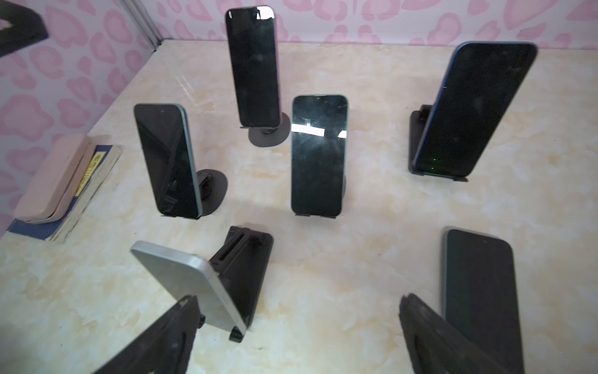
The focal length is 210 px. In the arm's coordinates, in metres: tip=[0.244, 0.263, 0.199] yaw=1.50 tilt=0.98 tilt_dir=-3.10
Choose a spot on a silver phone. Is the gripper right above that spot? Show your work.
Silver phone: pixel (185, 274)
Where the gripper would land: (320, 309)
Gap right in the picture ~ -0.097 m
Gap up in the picture ~ 0.022 m
Picture right, in the arm's axes = (cos(yaw), sin(yaw)) = (cos(1.50), sin(1.50)) = (0.071, 0.997)
Picture up, in the arm's axes = (-sin(yaw), cos(yaw)) = (-0.997, 0.071)
Move = gap right * picture right + gap up * picture up = -0.097 * (0.071, 0.997) + 0.022 * (-0.997, 0.071) = (-0.029, -0.095) m
Target = tip + move = (0.244, 0.263) + (-0.029, -0.095) = (0.215, 0.168) m
Distance to move = sqrt((-0.029)**2 + (-0.095)**2) = 0.099 m
Lined up (within 0.02 m)? 0.099 >= 0.02, so no
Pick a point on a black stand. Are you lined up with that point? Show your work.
Black stand: pixel (418, 118)
Where the gripper would land: (320, 309)
Gap right in the picture ~ 0.180 m
Gap up in the picture ~ 0.262 m
Picture right, in the arm's axes = (cos(yaw), sin(yaw)) = (cos(1.50), sin(1.50)) = (0.071, 0.997)
Picture up, in the arm's axes = (-sin(yaw), cos(yaw)) = (-0.997, 0.071)
Move = gap right * picture right + gap up * picture up = 0.180 * (0.071, 0.997) + 0.262 * (-0.997, 0.071) = (-0.248, 0.198) m
Target = tip + move = (0.244, 0.263) + (-0.248, 0.198) = (-0.004, 0.461) m
Distance to move = sqrt((-0.248)**2 + 0.198**2) = 0.317 m
Lined up (within 0.02 m)? 0.317 >= 0.02, so no
